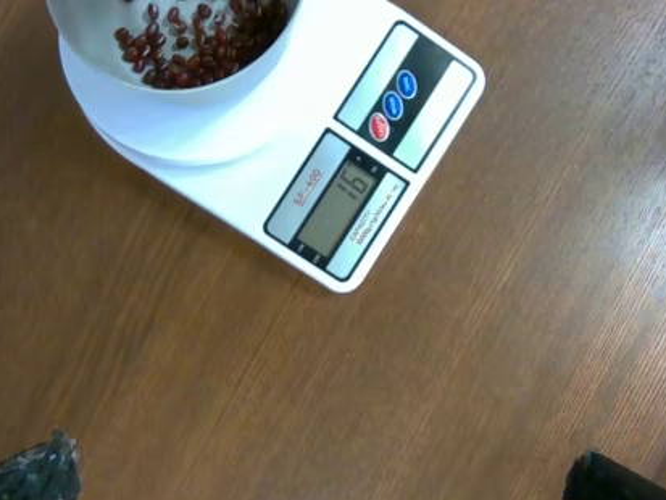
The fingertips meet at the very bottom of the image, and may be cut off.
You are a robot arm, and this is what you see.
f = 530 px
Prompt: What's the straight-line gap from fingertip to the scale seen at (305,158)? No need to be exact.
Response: 9in

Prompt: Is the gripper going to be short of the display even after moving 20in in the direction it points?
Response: No

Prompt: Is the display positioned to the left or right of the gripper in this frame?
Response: Right

